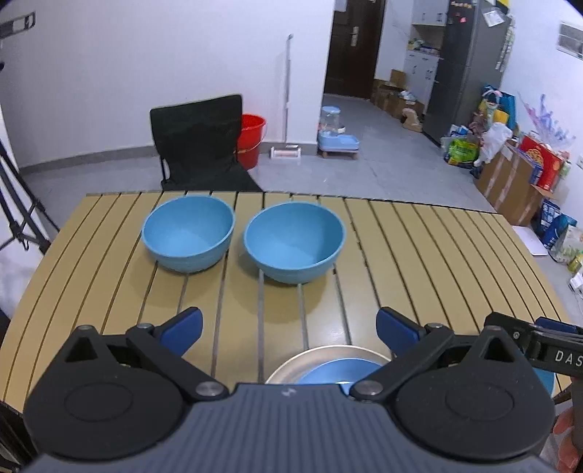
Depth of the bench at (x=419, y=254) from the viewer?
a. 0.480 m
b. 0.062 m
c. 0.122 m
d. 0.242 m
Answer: a
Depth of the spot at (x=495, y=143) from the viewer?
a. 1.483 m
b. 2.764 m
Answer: a
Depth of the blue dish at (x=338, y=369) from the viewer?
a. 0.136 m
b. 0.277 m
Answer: b
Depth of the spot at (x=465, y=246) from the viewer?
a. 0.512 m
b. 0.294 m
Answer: a
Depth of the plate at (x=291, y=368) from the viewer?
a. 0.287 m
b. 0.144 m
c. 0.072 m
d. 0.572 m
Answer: a
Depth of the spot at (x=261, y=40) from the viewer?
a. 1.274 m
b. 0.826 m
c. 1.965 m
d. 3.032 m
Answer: a
